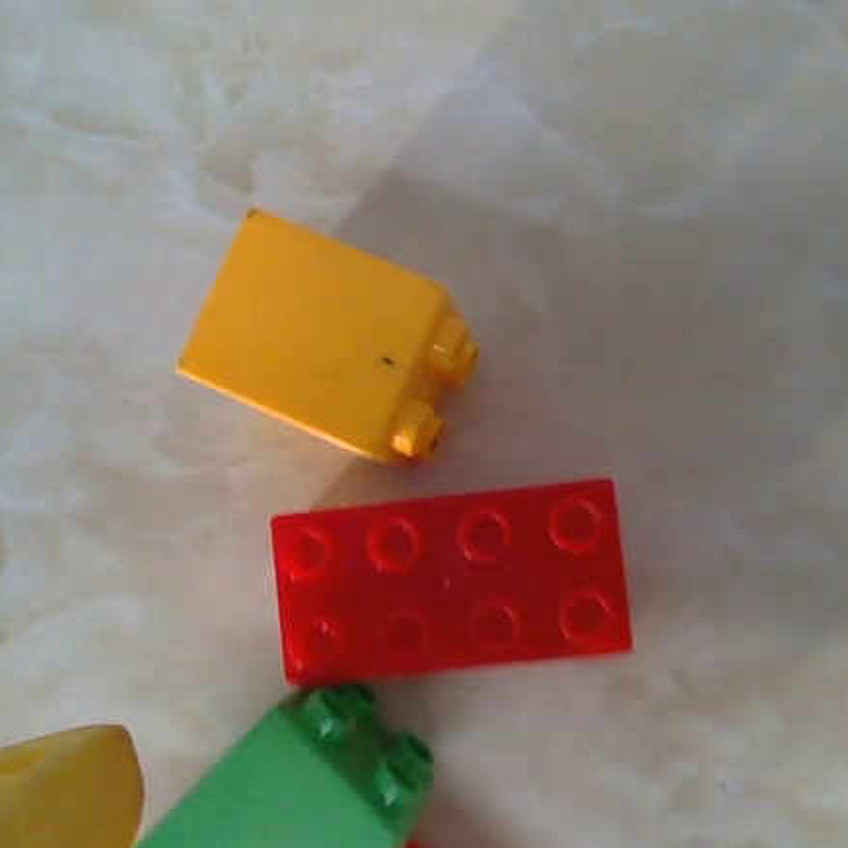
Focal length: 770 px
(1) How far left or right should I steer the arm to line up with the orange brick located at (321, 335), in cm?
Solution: Probably 3 centimetres to the left.
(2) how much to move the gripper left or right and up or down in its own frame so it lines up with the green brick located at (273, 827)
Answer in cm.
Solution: Move the gripper 4 centimetres to the left and 3 centimetres down.
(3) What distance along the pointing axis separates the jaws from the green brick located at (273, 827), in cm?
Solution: 2 centimetres ahead.
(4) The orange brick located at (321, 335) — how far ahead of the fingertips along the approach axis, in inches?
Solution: About 2 inches along the axis.
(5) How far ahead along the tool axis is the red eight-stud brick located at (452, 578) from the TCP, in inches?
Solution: Roughly 2 inches.
